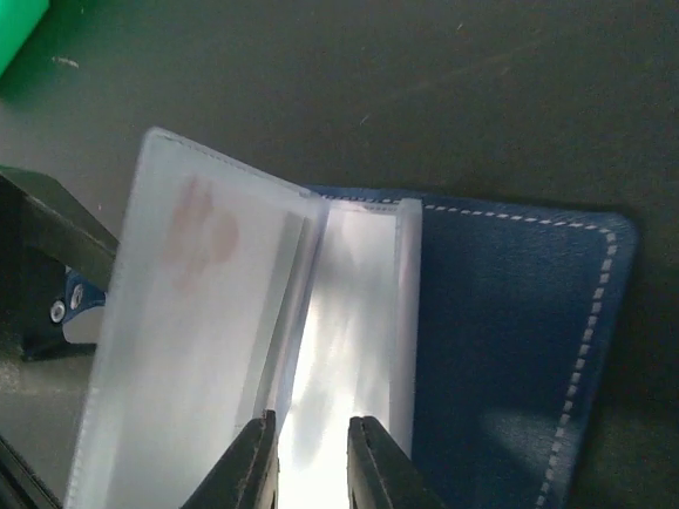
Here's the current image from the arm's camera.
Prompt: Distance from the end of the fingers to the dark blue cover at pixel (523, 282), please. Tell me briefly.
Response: 6.0 cm away.

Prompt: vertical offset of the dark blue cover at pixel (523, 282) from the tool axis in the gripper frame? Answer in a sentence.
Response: It's 2.6 cm up.

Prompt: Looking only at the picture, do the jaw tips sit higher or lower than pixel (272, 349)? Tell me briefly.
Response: The jaw tips are lower in the picture.

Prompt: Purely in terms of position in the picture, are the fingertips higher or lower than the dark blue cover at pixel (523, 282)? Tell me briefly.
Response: In the picture, the fingertips appear lower than the dark blue cover at pixel (523, 282).

